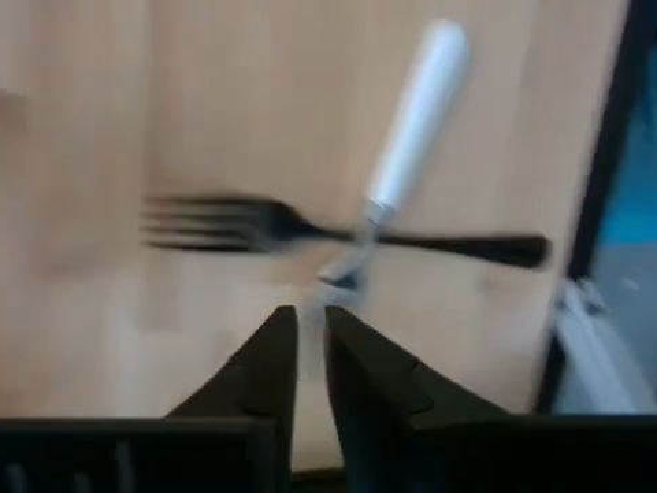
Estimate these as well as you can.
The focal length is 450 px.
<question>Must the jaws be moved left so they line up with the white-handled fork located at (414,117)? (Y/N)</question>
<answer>N</answer>
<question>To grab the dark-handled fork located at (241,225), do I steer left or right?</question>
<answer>Left</answer>
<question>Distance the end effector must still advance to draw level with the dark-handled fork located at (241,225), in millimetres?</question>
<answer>90 millimetres</answer>
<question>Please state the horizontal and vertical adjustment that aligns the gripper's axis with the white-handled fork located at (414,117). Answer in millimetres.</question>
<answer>53 millimetres to the right and 44 millimetres up</answer>
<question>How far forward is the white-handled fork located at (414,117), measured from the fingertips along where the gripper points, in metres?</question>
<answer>0.112 metres</answer>
